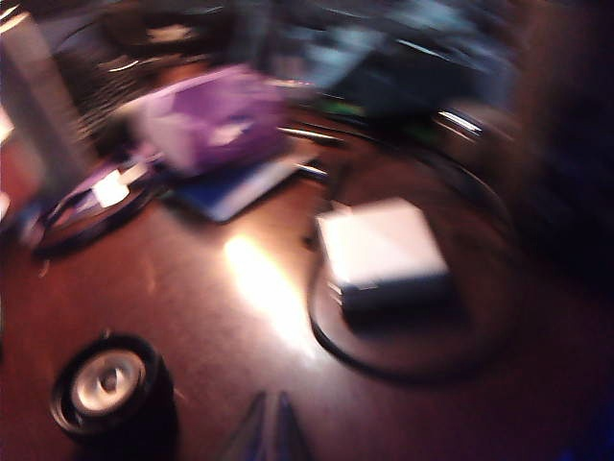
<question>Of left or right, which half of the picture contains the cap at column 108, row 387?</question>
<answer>left</answer>
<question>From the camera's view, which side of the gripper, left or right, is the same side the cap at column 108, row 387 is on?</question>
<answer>left</answer>
